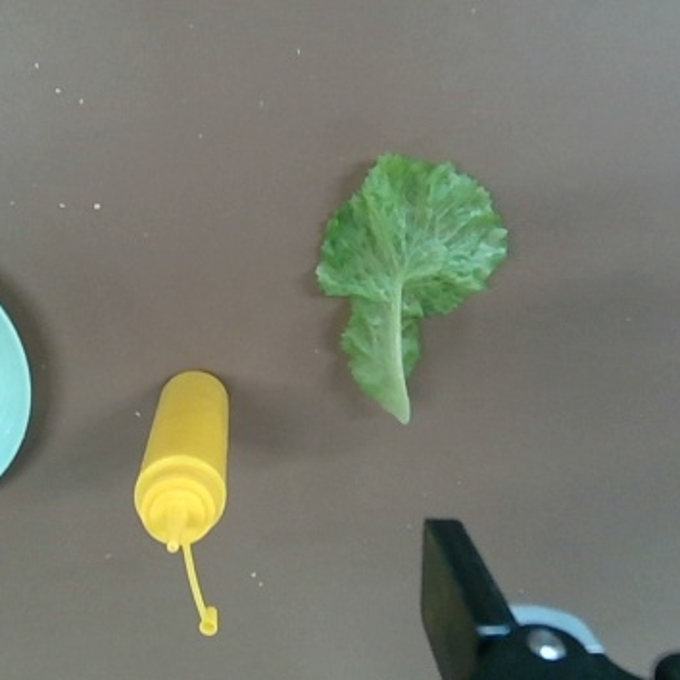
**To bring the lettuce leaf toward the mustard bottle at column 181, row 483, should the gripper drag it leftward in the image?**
yes

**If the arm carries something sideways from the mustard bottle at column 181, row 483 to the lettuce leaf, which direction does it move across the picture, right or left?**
right

